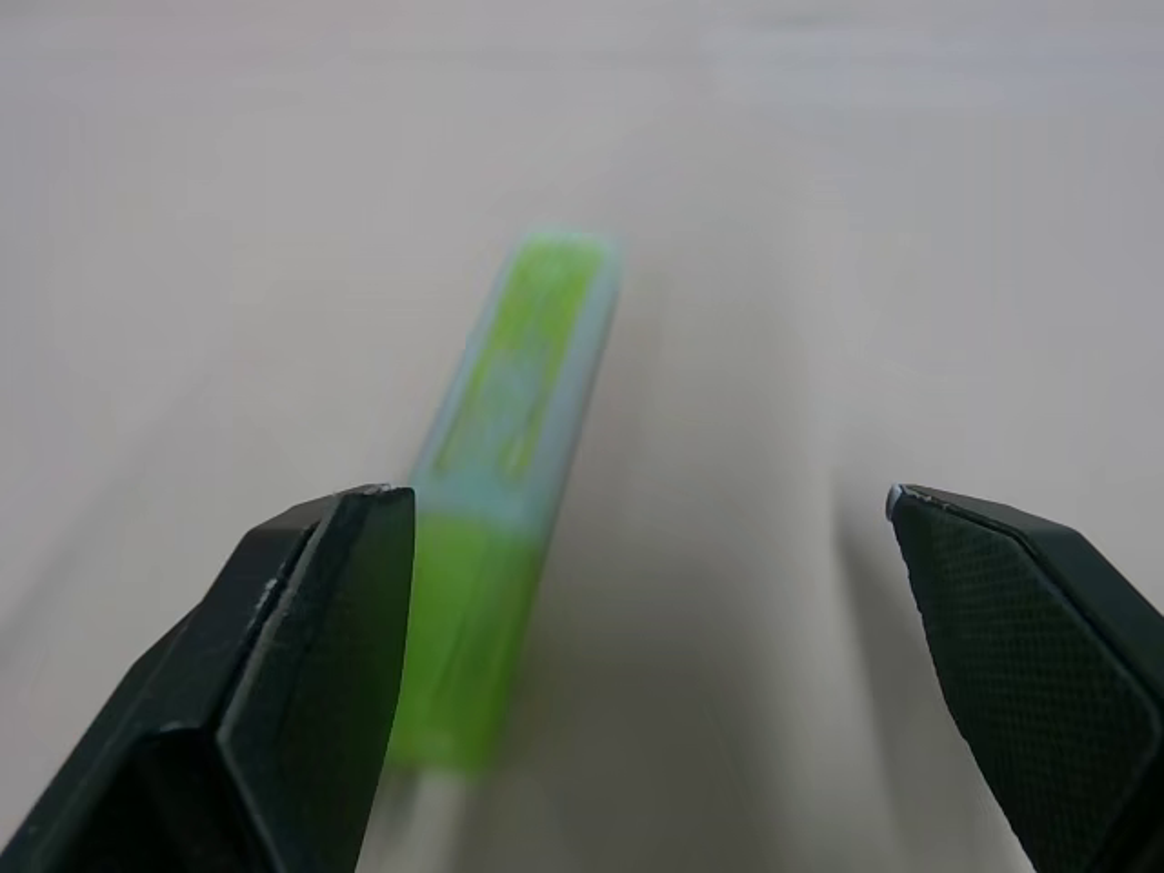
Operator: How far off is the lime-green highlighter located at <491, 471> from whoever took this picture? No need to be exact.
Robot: 12 centimeters
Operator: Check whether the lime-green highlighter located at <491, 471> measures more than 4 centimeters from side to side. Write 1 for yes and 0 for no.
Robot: 0
